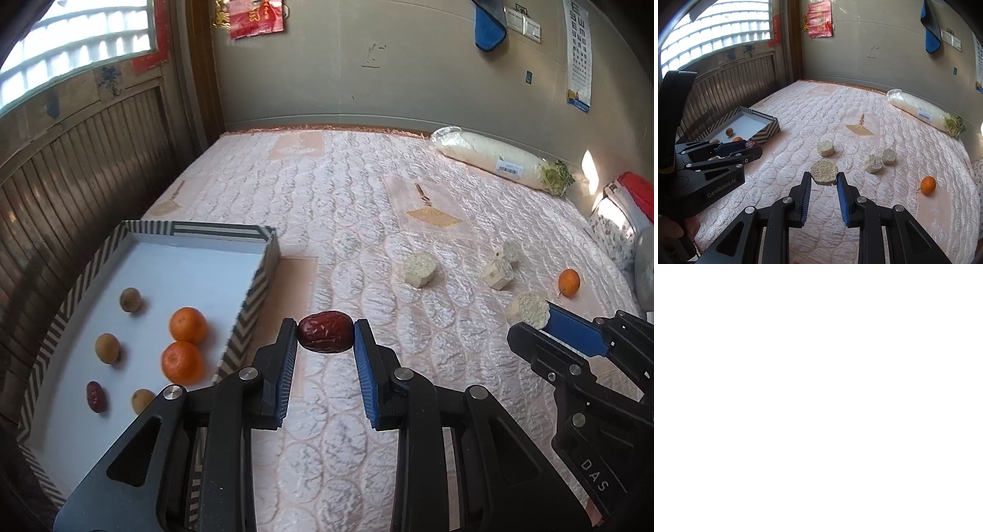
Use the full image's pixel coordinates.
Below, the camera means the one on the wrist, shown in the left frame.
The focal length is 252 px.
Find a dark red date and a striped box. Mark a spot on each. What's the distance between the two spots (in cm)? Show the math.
Dark red date: at (326, 337), depth ≈ 11.3 cm
Striped box: at (249, 303), depth ≈ 17.6 cm
Offset in the image plane ≈ 5.5 cm
Depth offset = 17.6 - 11.3 = 6.3 cm
Distance = sqrt(offset in the image plane^2 + depth offset^2) = sqrt(5.5^2 + 6.3^2) = 8.4 cm
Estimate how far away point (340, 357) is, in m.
0.18
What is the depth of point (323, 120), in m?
0.68
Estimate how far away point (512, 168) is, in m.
0.35
